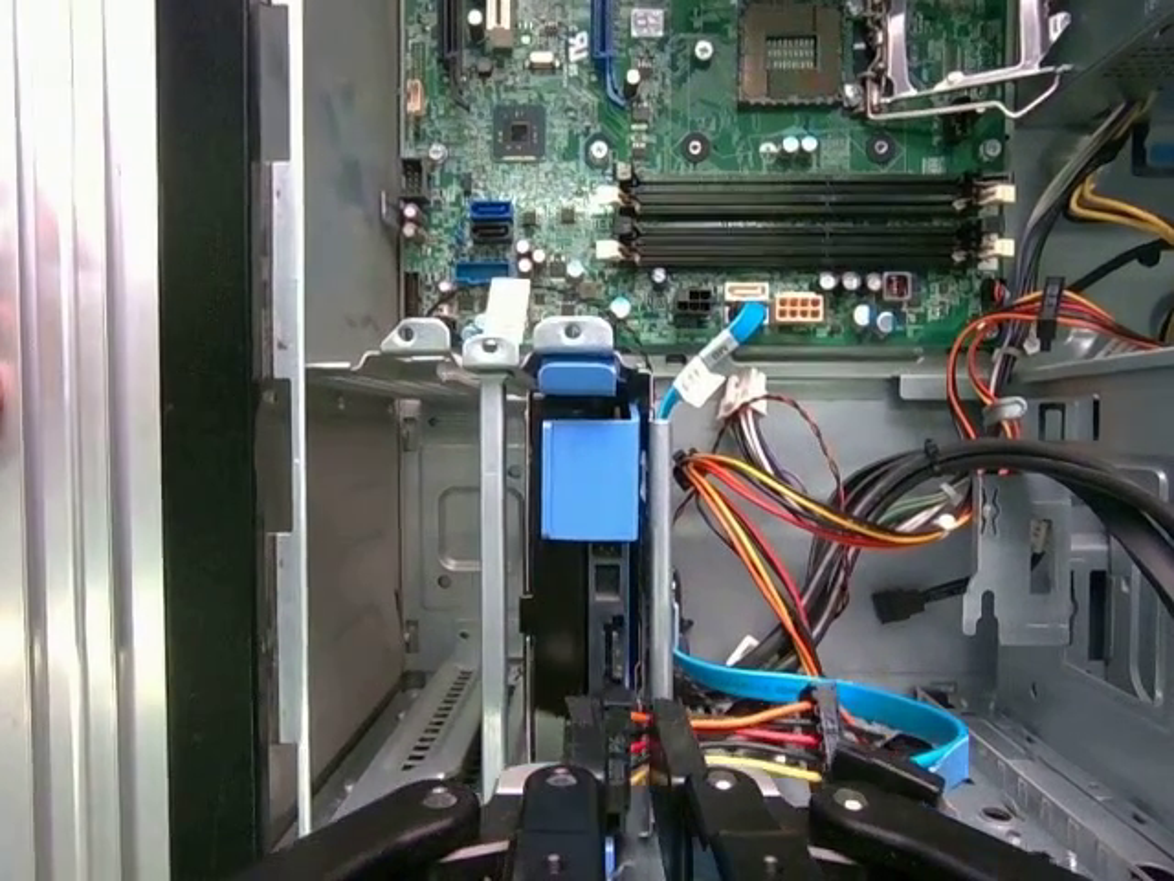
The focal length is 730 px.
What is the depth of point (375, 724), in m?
0.247
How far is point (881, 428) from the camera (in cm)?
30.6
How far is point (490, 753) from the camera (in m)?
0.164
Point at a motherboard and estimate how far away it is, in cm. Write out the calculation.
Pixel: (674, 164)
Opposite edges: (404, 176), (1000, 176)
Size in the image = 1000 - 404 = 596 px
True size ≈ 23.6 cm
Depth = focal length * true size / size in the image = 730 * 23.6 / 596 = 28.9 cm
